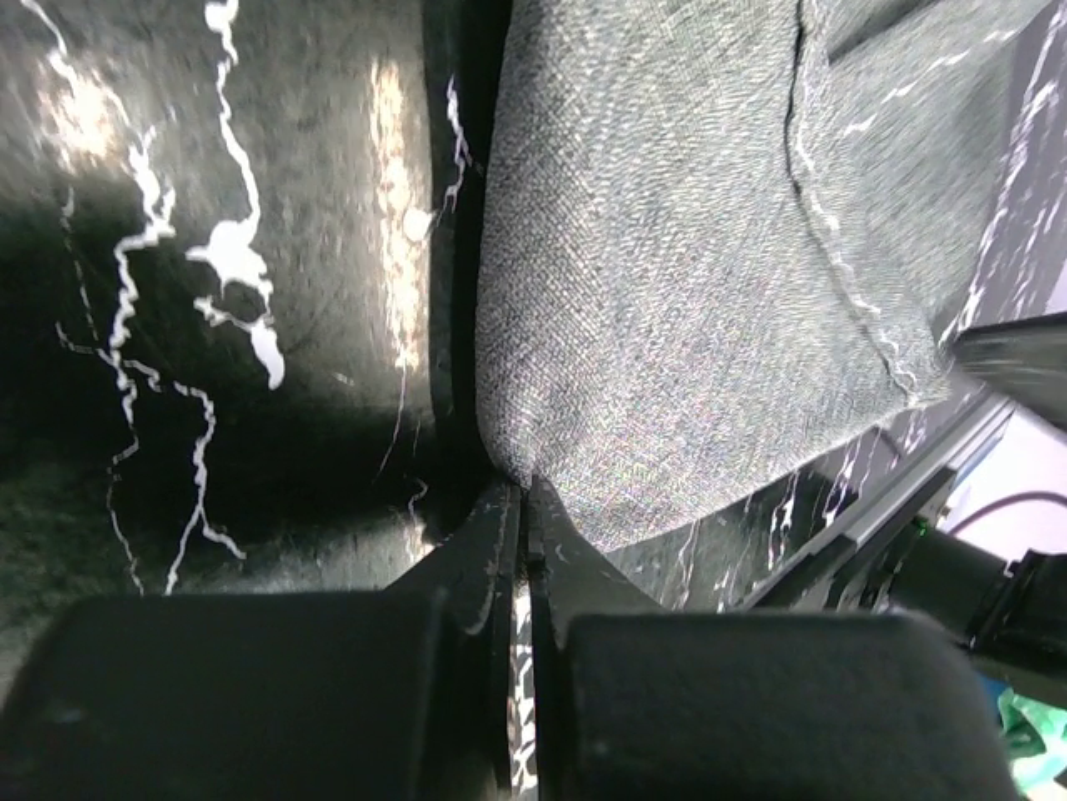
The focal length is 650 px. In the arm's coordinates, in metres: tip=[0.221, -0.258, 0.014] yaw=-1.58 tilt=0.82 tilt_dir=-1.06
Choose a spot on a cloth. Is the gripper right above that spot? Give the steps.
Cloth: pixel (739, 196)
Where the gripper would land: (514, 482)
Error right in the picture ≈ 0.073 m
Error up in the picture ≈ 0.058 m
Picture right, in the arm's axes = (cos(yaw), sin(yaw)) = (cos(-1.58), sin(-1.58)) = (-0.009, -1.000)
Picture up, in the arm's axes = (-sin(yaw), cos(yaw)) = (1.000, -0.009)
Move = error right * picture right + error up * picture up = 0.073 * (-0.009, -1.000) + 0.058 * (1.000, -0.009) = (0.057, -0.074) m
Target = tip + move = (0.221, -0.258) + (0.057, -0.074) = (0.278, -0.332) m
Distance to move = sqrt(0.057^2 + (-0.074)^2) = 0.093 m
Lined up (within 0.02 m)? 0.093 >= 0.02, so no
